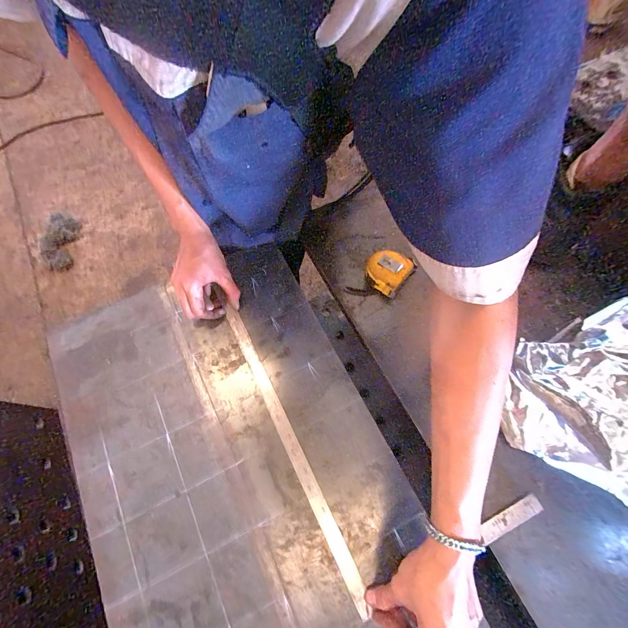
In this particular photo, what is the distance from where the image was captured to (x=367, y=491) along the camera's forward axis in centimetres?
39.6

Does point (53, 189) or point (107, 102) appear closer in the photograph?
point (107, 102)

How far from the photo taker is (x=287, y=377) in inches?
17.82

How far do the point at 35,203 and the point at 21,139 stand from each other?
506 millimetres

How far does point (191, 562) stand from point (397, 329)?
1.382 feet

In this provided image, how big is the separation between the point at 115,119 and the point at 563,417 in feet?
2.140

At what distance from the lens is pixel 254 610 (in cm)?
34.4

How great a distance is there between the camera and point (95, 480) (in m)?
0.395

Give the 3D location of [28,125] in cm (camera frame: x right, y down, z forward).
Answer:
(-166.0, -108.8, 177.3)

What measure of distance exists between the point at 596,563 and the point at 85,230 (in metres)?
1.997

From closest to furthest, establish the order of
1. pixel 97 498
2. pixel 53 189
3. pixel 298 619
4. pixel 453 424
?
pixel 453 424
pixel 298 619
pixel 97 498
pixel 53 189

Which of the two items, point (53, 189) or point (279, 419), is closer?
point (279, 419)

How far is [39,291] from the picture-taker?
134.5 centimetres

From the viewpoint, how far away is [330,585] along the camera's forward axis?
354 mm

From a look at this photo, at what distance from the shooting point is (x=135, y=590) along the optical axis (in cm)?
34.7

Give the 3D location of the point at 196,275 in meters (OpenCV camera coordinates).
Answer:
(-0.166, -0.053, 0.430)

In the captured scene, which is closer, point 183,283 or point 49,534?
point 183,283

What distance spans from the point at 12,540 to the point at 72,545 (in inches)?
5.13

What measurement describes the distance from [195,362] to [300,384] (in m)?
0.166

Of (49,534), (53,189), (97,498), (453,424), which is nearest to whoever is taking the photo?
(453,424)

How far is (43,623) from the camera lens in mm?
509

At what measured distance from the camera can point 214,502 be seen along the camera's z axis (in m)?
0.389

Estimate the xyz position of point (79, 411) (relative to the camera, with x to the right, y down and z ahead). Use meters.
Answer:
(-0.341, 0.143, 0.426)
